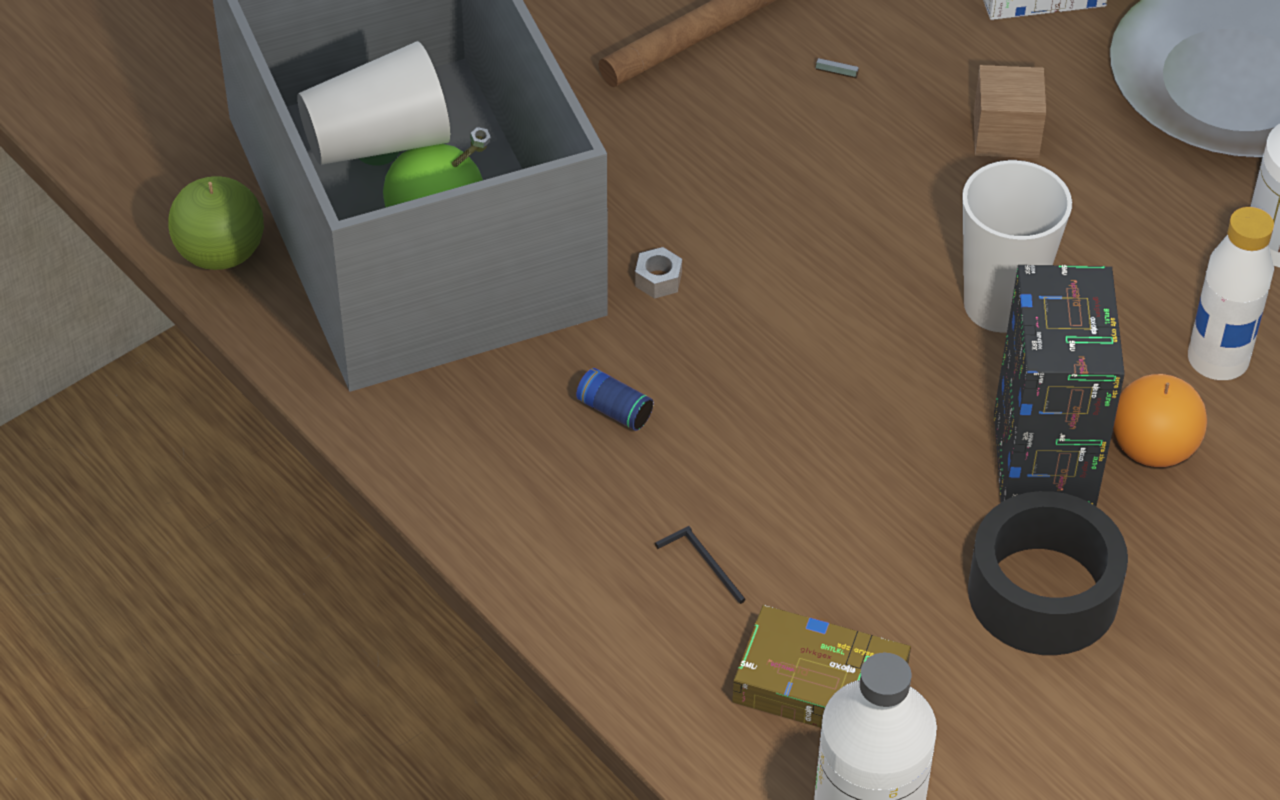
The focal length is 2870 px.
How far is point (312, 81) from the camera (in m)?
2.242
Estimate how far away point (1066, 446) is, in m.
1.937
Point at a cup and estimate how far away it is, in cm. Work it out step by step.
Pixel: (1008, 233)
Edges: (963, 246), (1058, 246)
Span in pixels = 1058 - 963 = 95 px
True span ≈ 6.8 cm
Distance = focal length × true span / span in pixels = 2870 × 6.8 / 95 = 205.4 cm
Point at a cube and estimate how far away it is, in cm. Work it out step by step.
Pixel: (1009, 111)
Edges: (974, 110), (1045, 113)
Span in pixels = √((1045 - 974)² + (113 - 110)²) = 71 px
True span ≈ 5.4 cm
Distance = focal length × true span / span in pixels = 2870 × 5.4 / 71 = 218.3 cm
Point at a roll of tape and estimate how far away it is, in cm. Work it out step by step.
Pixel: (1060, 534)
Edges: (1034, 653), (1061, 493)
Span in pixels = √((1061 - 1034)² + (653 - 493)²) = 162 px
True span ≈ 11.2 cm
Distance = focal length × true span / span in pixels = 2870 × 11.2 / 162 = 198.4 cm
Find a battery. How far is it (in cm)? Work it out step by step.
Pixel: (615, 399)
Edges: (581, 381), (648, 417)
Span in pixels = √((648 - 581)² + (417 - 381)²) = 76 px
True span ≈ 5.5 cm
Distance = focal length × true span / span in pixels = 2870 × 5.5 / 76 = 207.7 cm
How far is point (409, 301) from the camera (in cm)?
202.2
